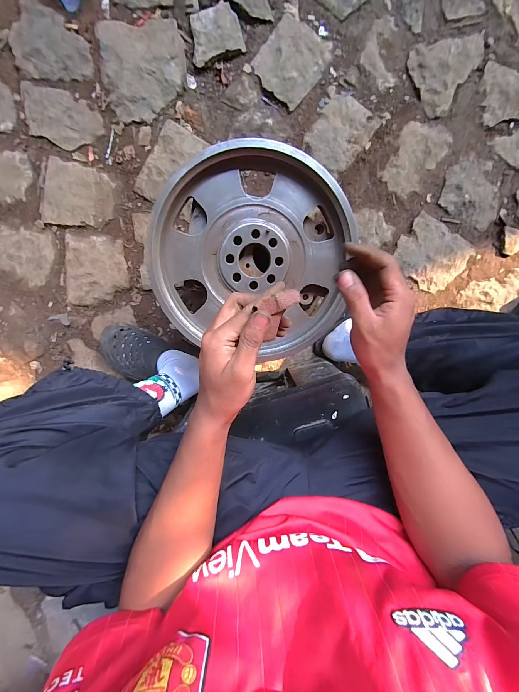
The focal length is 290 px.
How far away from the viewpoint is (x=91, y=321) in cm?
70.8

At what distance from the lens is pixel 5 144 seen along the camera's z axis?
0.649 m

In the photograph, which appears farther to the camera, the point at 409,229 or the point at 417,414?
the point at 409,229

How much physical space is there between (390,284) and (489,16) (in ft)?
2.855

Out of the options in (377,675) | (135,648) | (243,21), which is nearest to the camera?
(377,675)

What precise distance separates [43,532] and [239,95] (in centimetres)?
87.4

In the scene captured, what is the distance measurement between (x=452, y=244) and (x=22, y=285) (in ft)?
3.488

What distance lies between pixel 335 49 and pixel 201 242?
62.4 centimetres

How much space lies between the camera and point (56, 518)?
0.980ft

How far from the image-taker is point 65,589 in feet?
1.043

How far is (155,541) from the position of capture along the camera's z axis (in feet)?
0.975

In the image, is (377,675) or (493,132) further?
(493,132)

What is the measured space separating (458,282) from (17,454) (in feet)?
3.103

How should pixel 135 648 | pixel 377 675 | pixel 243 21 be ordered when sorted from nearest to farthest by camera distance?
1. pixel 377 675
2. pixel 135 648
3. pixel 243 21

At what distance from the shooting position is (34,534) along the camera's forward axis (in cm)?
28.8

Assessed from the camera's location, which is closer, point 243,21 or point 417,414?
point 417,414

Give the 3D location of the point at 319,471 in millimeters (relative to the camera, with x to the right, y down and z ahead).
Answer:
(86, 179, 408)

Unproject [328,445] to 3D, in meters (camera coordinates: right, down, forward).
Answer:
(0.106, 0.153, 0.440)

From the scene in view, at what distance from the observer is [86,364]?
2.344ft

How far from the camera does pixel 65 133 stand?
25.76 inches

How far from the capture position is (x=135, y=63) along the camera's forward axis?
62.3 centimetres

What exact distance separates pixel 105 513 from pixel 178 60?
2.887ft

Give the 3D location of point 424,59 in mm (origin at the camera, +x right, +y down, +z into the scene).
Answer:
(382, -664, 663)
